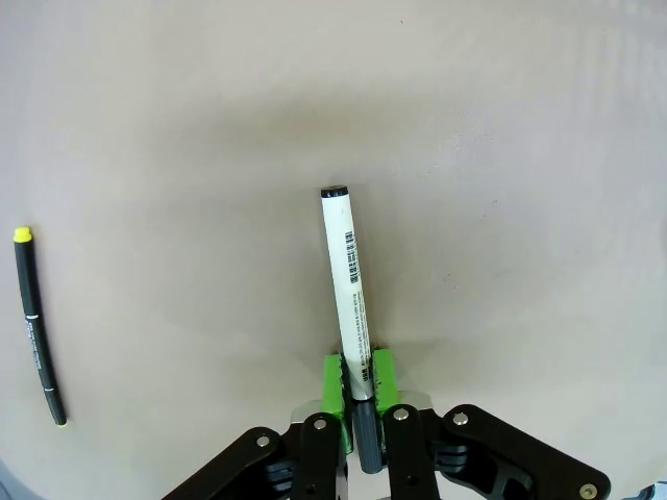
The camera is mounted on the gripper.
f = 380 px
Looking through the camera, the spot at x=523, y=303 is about 15 cm away.
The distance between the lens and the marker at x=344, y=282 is 14 cm.
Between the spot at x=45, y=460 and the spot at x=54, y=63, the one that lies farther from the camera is the spot at x=45, y=460.
